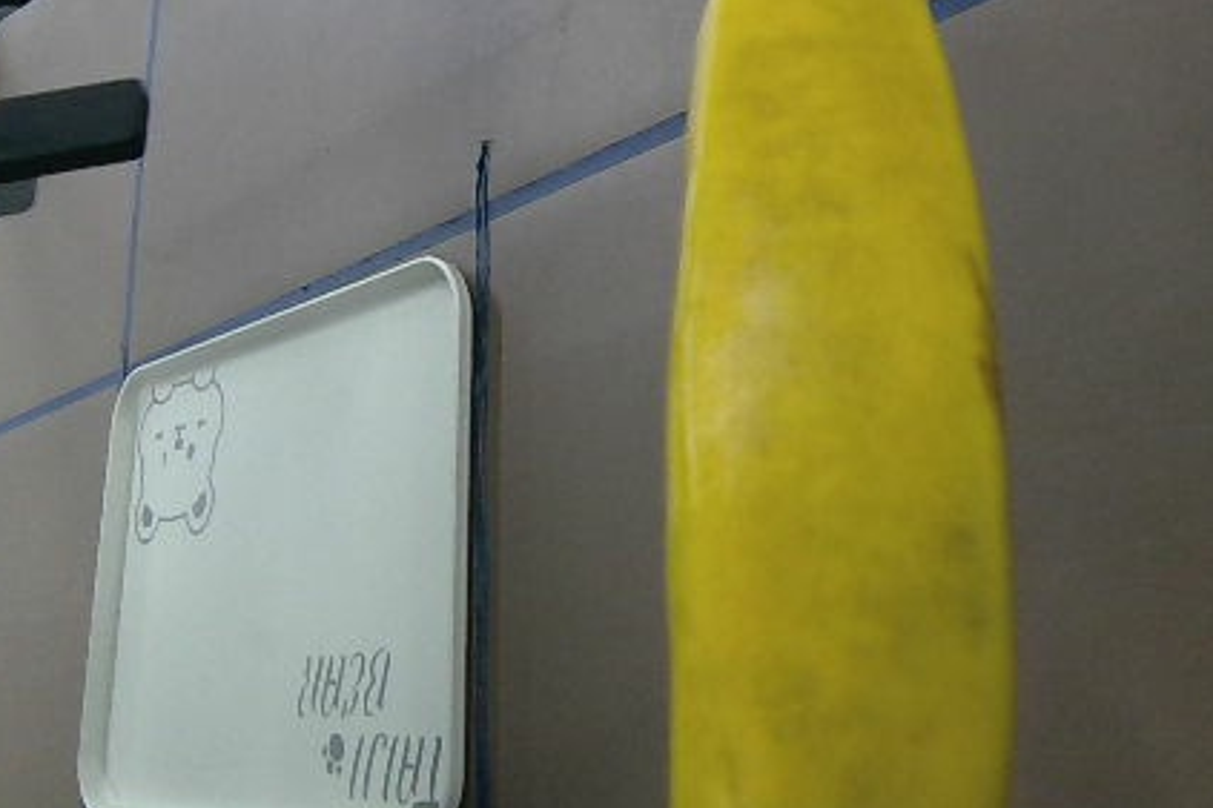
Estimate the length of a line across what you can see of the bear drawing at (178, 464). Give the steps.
Actual size ≈ 8.5 cm
Edge pixels: (177, 518), (182, 381)
Apparent size = √((182 - 177)² + (518 - 381)²) = 137 px
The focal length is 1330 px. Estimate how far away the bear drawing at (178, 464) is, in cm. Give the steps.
Depth = focal length · actual size / apparent size = 1330 · 8.5 / 137 = 82.5 cm
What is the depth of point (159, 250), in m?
0.902
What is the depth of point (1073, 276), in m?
0.409
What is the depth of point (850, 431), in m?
0.118
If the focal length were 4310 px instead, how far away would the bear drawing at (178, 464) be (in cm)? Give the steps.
Depth = focal length · actual size / apparent size = 4310 · 8.5 / 137 = 267.4 cm
